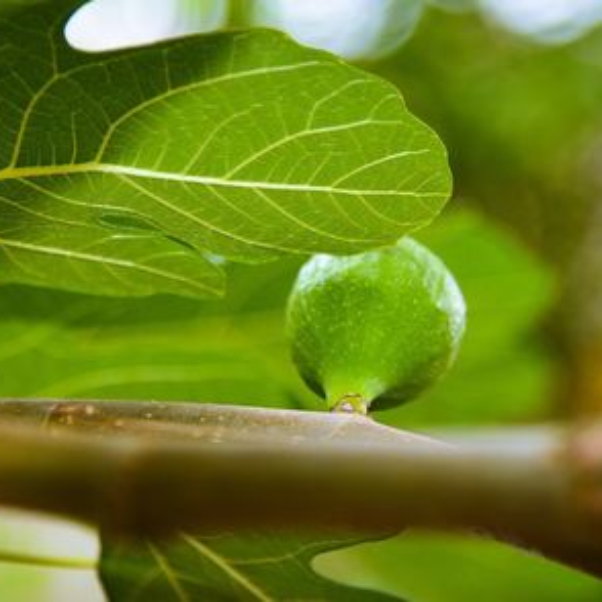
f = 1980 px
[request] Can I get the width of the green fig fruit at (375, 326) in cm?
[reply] 2.8
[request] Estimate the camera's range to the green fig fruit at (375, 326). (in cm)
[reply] 30.4
